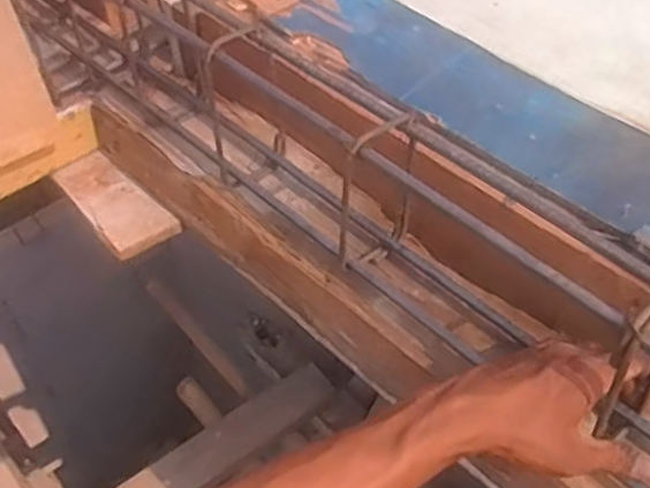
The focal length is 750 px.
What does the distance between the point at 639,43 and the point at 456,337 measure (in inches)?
14.30

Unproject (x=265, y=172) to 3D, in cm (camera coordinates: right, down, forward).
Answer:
(-5.7, -6.9, 72.5)

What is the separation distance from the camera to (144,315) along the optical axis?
270.3cm

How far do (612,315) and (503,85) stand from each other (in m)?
0.314

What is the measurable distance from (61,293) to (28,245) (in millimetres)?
262

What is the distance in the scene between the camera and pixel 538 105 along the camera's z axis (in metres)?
0.662

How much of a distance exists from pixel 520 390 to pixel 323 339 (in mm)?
249

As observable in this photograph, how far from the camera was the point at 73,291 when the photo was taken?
2505mm

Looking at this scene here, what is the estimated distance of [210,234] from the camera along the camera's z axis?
736mm

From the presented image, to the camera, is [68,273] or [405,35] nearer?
[405,35]

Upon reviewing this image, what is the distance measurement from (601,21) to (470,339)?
382 mm

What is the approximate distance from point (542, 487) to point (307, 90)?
0.390 metres

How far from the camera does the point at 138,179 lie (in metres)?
0.805

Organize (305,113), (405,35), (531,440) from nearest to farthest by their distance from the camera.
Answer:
(531,440), (305,113), (405,35)

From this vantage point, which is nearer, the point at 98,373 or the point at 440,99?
the point at 440,99

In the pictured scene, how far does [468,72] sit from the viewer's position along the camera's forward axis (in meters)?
0.704

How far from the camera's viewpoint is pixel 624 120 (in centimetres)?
64.0

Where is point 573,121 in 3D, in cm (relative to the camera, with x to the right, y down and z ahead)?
(21.5, -10.6, 64.4)

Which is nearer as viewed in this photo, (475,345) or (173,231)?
(475,345)

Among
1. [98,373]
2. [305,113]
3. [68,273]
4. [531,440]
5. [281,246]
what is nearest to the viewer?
[531,440]

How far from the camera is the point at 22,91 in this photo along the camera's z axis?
0.723 m

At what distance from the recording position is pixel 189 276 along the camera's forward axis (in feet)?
8.230

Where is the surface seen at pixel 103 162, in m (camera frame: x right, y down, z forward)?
(-0.248, -0.091, 0.843)
